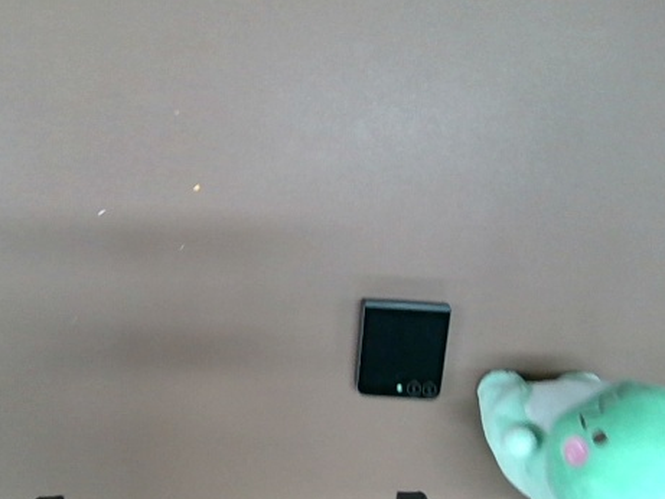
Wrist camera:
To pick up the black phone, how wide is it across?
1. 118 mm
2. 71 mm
2. 71 mm
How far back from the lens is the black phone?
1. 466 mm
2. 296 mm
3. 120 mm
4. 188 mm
1. 466 mm
